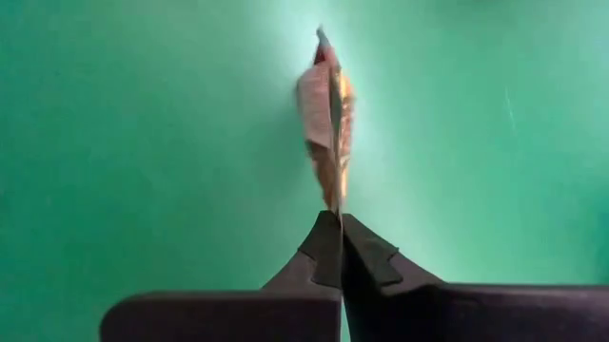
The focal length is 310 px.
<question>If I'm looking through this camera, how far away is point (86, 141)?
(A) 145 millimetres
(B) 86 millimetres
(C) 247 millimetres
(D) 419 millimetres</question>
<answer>(C)</answer>
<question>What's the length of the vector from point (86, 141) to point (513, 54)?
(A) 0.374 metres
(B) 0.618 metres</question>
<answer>(A)</answer>
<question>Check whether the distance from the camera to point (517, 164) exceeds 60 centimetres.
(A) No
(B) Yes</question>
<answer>(A)</answer>
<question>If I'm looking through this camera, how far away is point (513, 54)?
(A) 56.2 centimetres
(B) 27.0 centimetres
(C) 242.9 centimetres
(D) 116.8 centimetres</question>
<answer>(B)</answer>
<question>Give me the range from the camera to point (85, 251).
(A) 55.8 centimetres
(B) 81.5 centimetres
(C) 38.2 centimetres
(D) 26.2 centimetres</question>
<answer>(D)</answer>
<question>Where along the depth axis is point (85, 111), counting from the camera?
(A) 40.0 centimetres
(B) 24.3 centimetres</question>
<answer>(B)</answer>
